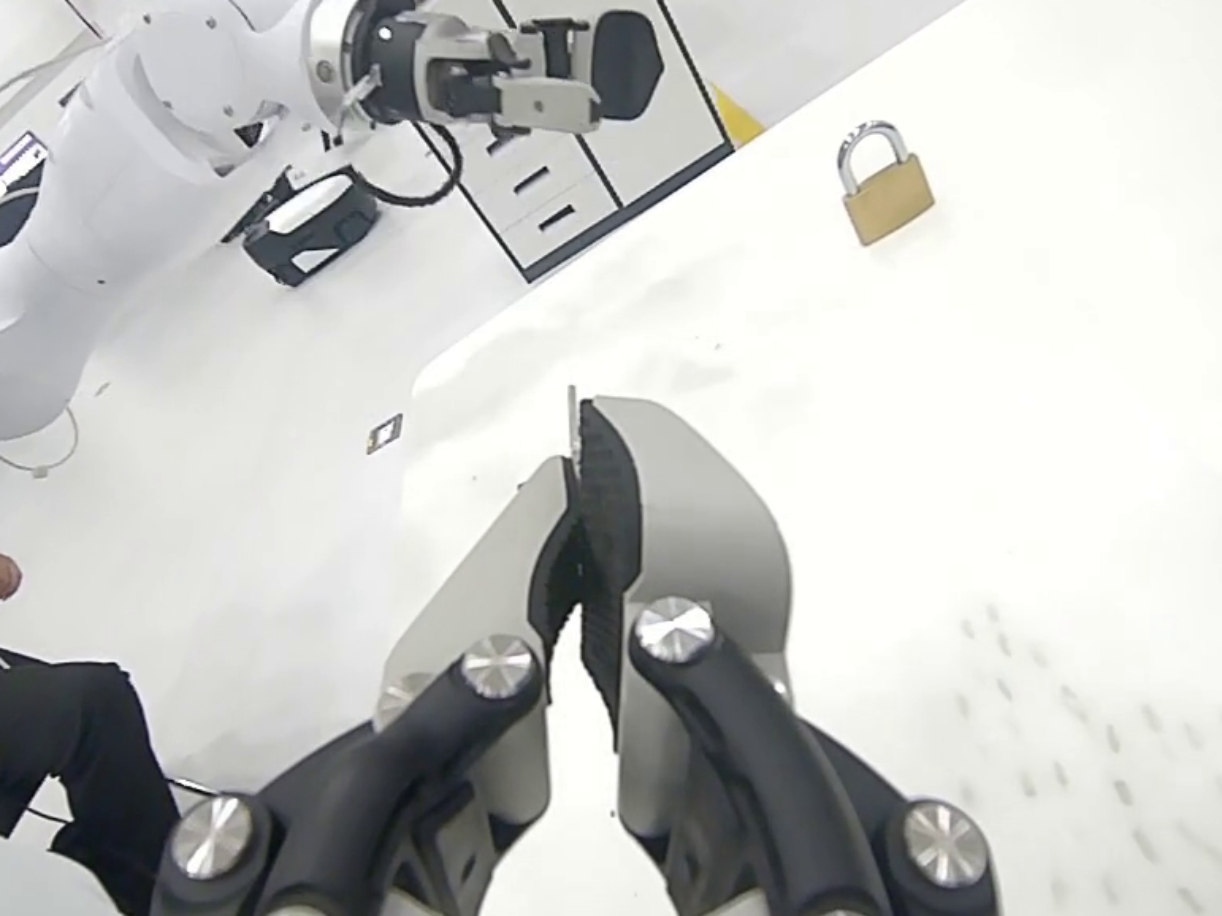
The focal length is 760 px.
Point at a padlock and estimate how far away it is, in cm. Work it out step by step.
Position in the image: (897, 194)
Edges: (845, 192), (919, 161)
Apparent size = sqrt((919 - 845)^2 + (192 - 161)^2) = 80 px
Actual size: about 4.2 cm
Distance = focal length * actual size / apparent size = 760 * 4.2 / 80 = 39.9 cm
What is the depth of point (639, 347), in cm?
50.4
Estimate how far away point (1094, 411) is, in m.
0.288
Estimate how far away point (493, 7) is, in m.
2.063
